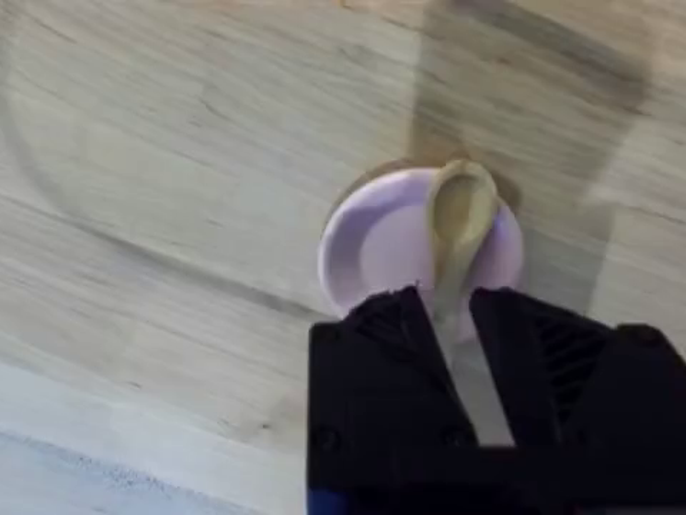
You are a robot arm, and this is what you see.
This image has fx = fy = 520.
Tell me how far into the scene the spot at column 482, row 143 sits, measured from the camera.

The spot at column 482, row 143 lies at roughly 0.194 m from the camera.

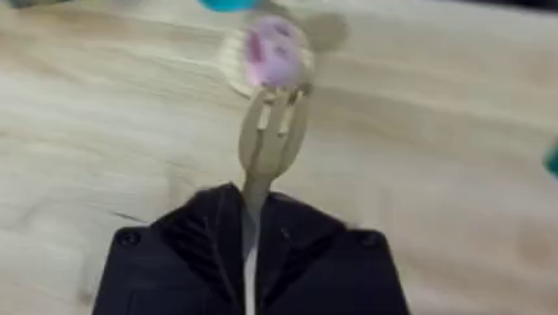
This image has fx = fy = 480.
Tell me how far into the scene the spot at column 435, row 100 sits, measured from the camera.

The spot at column 435, row 100 lies at roughly 0.503 m from the camera.

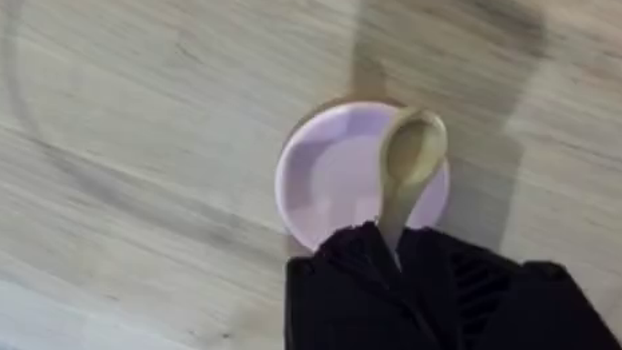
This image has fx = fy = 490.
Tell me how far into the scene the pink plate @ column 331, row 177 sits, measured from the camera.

The pink plate @ column 331, row 177 lies at roughly 0.233 m from the camera.

